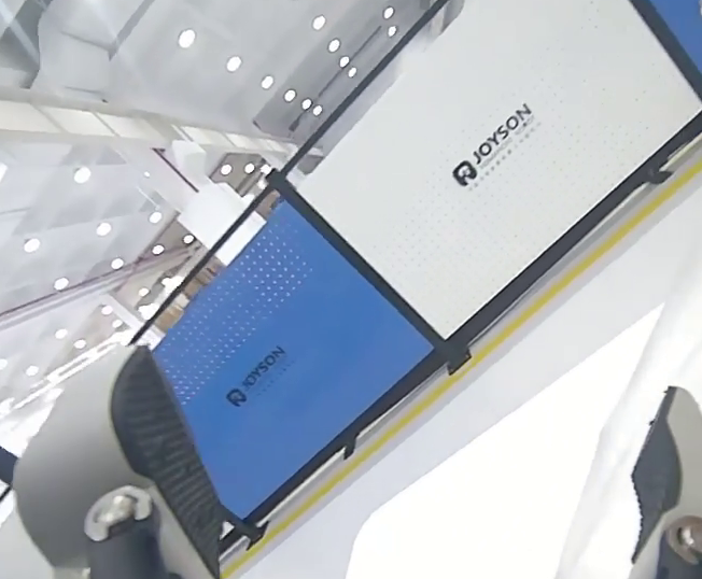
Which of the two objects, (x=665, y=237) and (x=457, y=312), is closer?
(x=665, y=237)

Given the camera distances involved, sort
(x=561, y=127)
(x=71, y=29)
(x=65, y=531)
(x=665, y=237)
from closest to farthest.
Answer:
(x=65, y=531) → (x=665, y=237) → (x=561, y=127) → (x=71, y=29)

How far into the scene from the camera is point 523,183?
2.17m

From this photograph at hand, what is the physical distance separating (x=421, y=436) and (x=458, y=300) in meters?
0.64

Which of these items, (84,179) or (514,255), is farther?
(84,179)

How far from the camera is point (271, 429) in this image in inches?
95.64

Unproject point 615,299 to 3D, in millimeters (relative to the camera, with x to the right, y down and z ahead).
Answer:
(905, 30, 1696)

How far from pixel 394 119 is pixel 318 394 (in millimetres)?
1223

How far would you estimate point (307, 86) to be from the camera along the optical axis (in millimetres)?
8088

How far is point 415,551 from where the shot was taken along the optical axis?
36.9 centimetres

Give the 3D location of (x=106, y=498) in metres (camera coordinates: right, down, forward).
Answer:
(-0.039, 0.033, 0.081)

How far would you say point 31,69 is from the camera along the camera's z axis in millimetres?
6184

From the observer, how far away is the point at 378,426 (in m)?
2.46

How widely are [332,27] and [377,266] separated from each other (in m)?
6.58

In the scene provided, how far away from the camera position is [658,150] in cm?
209.9

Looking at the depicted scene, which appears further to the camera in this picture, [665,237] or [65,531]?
[665,237]

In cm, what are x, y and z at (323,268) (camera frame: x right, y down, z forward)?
(-11.0, -8.5, 223.6)

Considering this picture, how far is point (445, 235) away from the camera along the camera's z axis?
7.329ft

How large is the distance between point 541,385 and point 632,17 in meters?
1.49

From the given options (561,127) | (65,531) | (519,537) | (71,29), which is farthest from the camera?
(71,29)

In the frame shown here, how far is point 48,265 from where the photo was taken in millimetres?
6542

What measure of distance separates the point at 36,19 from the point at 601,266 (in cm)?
681.2

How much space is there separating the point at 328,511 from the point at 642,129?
6.759ft
